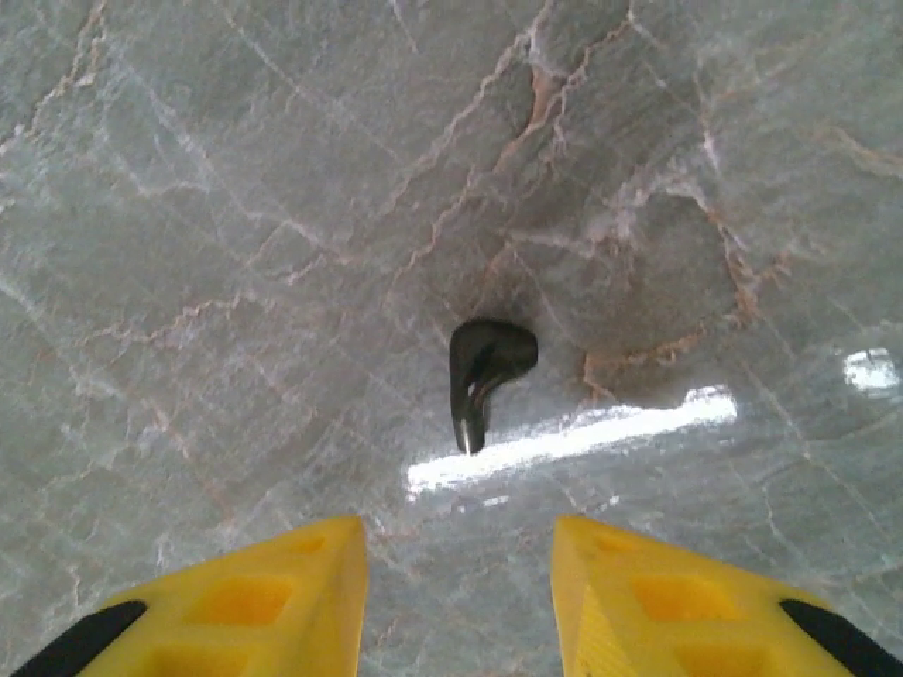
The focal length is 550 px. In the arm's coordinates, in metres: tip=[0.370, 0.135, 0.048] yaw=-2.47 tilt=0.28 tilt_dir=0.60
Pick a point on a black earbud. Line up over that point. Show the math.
Black earbud: at (487, 360)
Where the gripper would land: (497, 441)
Offset right in the picture ≈ -0.001 m
Offset up in the picture ≈ 0.023 m
Picture right, in the arm's axes = (cos(yaw), sin(yaw)) = (cos(-2.47), sin(-2.47)) = (-0.783, -0.622)
Picture up, in the arm's axes = (-sin(yaw), cos(yaw)) = (0.622, -0.783)
Move = offset right * picture right + offset up * picture up = -0.001 * (-0.783, -0.622) + 0.023 * (0.622, -0.783) = (0.015, -0.017) m
New position = tip + move = (0.370, 0.135) + (0.015, -0.017) = (0.385, 0.118) m
Length of the move = sqrt(0.015^2 + (-0.017)^2) = 0.023 m
Lined up to begin with (within 0.02 m)? 0.023 >= 0.02, so no
